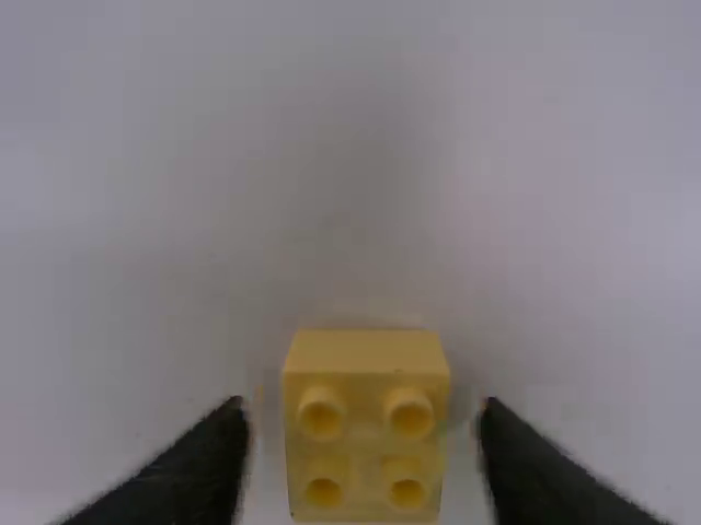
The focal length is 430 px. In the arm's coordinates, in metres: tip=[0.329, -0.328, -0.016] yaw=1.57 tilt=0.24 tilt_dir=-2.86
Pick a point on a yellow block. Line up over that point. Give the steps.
Yellow block: at (366, 393)
Where the gripper would land: (362, 421)
Gap right in the picture ≈ 0.002 m
Gap up in the picture ≈ 0.015 m
Picture right, in the arm's axes = (cos(yaw), sin(yaw)) = (cos(1.57), sin(1.57)) = (0.001, 1.000)
Picture up, in the arm's axes = (-sin(yaw), cos(yaw)) = (-1.000, 0.001)
Move = gap right * picture right + gap up * picture up = 0.002 * (0.001, 1.000) + 0.015 * (-1.000, 0.001) = (-0.015, 0.002) m
New position = tip + move = (0.329, -0.328) + (-0.015, 0.002) = (0.314, -0.326) m
Distance to move = sqrt((-0.015)^2 + 0.002^2) = 0.015 m
Already lined up (within 0.02 m)? 0.015 < 0.02, so yes
